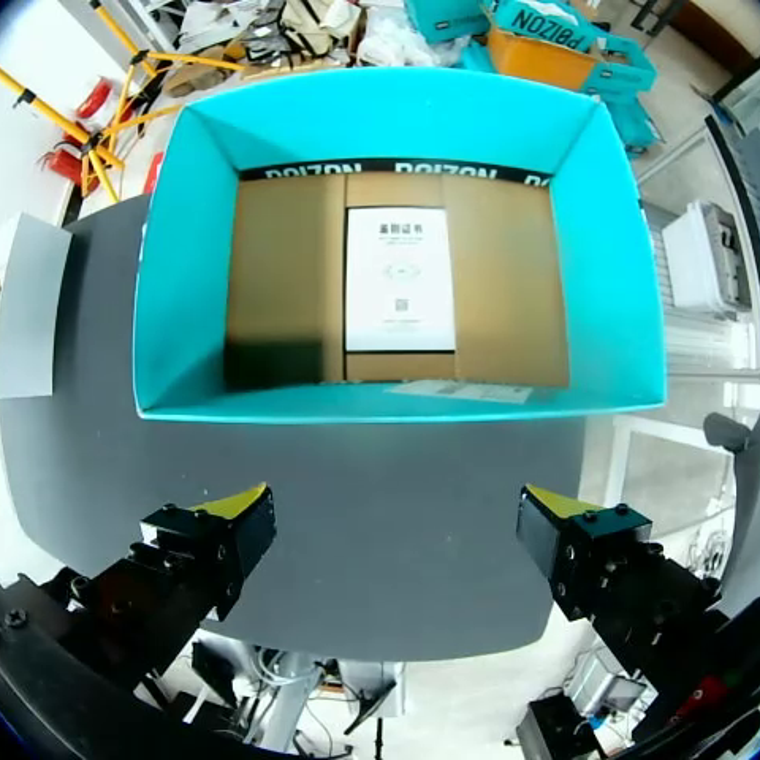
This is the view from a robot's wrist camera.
Determine whether the white card seen at (398, 277) is wider than 0.27 metres. True or false?
Answer: false
What is the distance between the white card seen at (398, 277) and the teal box seen at (398, 143), measured point to point (meters)?
Answer: I get 0.149 metres.
Could you estimate how far the white card seen at (398, 277) is from the camera (meters)?
Answer: Around 0.345 metres.
